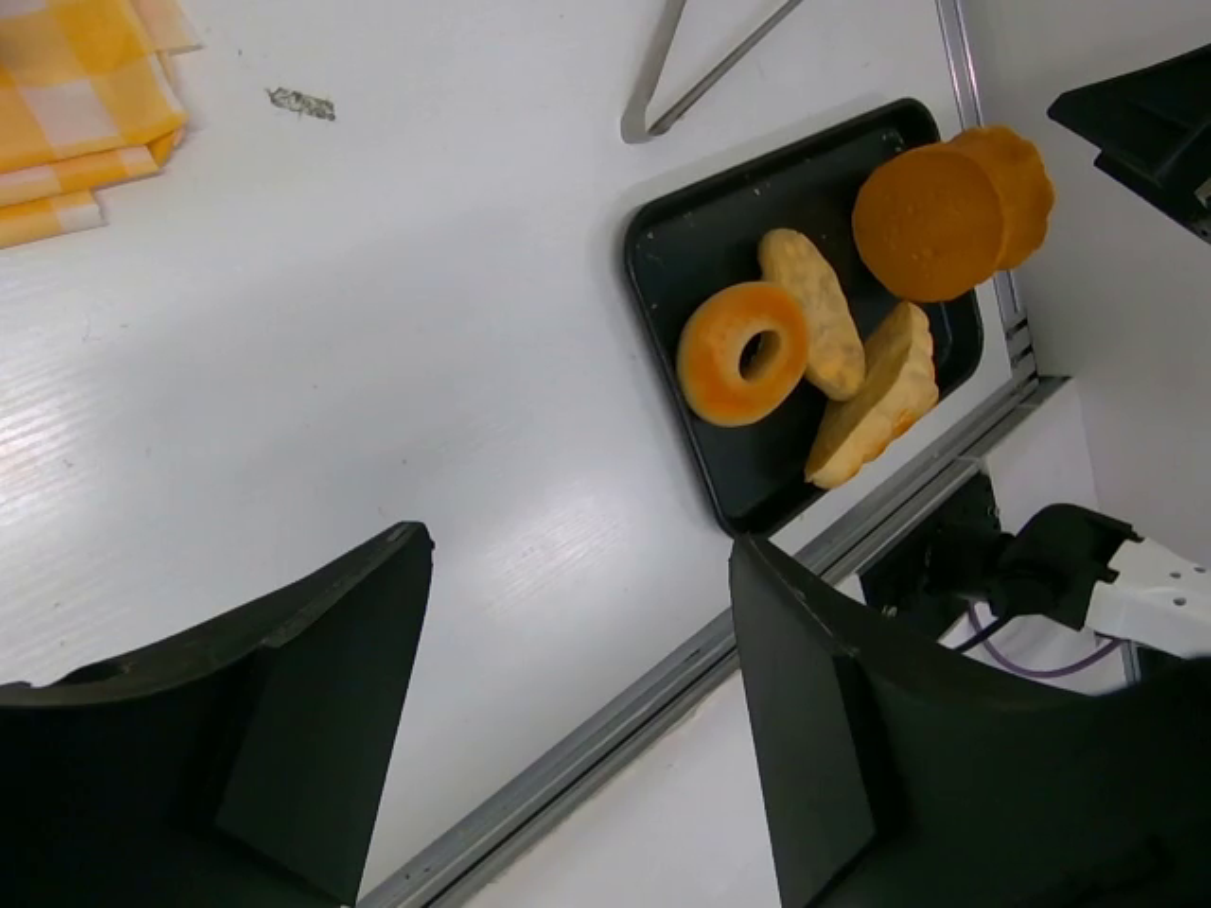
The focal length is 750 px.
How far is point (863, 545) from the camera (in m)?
0.621
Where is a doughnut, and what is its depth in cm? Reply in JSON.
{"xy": [729, 392], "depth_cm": 47.4}
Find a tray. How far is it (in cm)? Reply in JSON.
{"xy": [691, 241], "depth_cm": 49.8}
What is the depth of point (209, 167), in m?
0.341
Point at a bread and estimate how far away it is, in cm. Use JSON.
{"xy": [897, 396], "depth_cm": 51.9}
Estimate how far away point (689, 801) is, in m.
0.520
